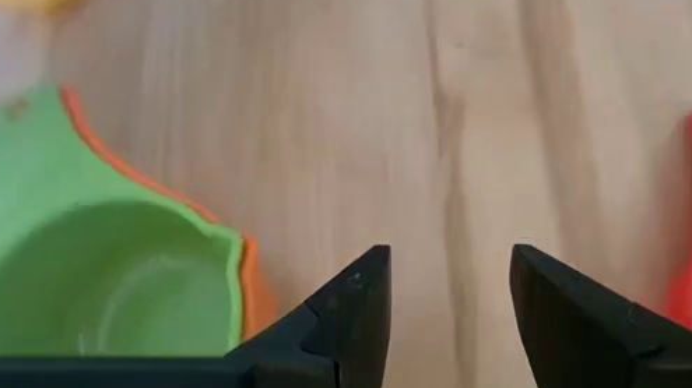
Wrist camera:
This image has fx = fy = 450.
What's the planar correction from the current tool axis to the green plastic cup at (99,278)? Left by 12.6 cm and down by 3.3 cm.
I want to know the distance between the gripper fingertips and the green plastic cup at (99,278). 13.9 cm.
